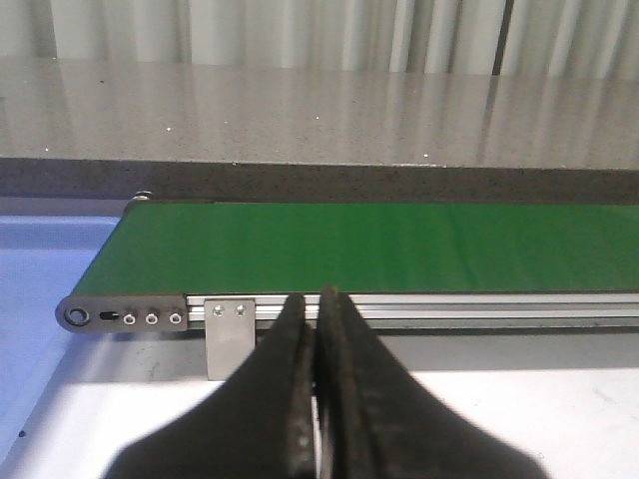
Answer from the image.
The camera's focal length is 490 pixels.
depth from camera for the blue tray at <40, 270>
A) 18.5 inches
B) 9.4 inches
A) 18.5 inches
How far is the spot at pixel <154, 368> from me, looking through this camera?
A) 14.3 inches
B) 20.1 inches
A) 14.3 inches
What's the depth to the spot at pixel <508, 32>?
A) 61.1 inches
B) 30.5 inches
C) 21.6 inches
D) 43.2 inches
D) 43.2 inches
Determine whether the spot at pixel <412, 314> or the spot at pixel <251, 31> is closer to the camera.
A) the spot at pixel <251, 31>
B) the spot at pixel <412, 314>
B) the spot at pixel <412, 314>
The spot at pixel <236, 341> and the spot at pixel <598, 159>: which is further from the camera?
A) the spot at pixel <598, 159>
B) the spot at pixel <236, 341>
A) the spot at pixel <598, 159>
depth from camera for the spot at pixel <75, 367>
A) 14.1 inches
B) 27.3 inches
A) 14.1 inches
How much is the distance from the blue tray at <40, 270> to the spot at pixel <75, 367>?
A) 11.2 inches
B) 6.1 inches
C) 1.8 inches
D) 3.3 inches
B) 6.1 inches
